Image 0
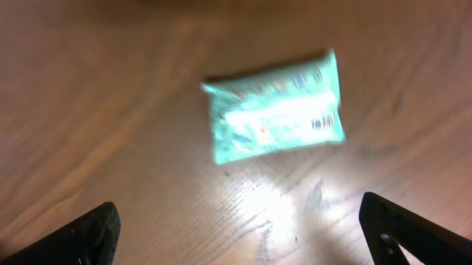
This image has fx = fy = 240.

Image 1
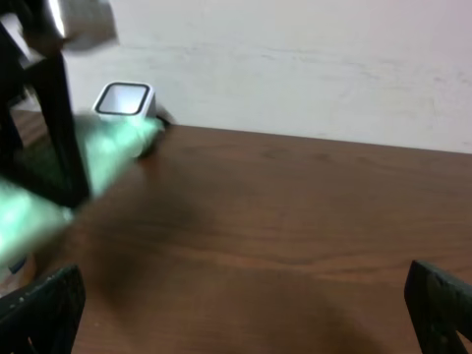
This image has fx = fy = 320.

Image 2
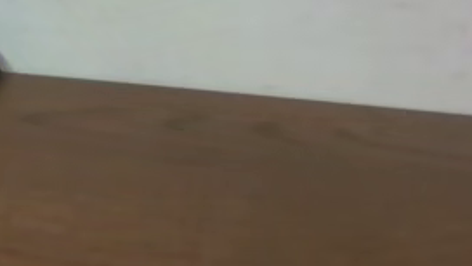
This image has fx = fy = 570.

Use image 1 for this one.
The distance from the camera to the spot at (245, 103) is fifty-nine centimetres.
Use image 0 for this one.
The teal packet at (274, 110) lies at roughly twenty-two centimetres from the camera.
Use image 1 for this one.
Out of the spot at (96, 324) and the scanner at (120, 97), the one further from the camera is the scanner at (120, 97).
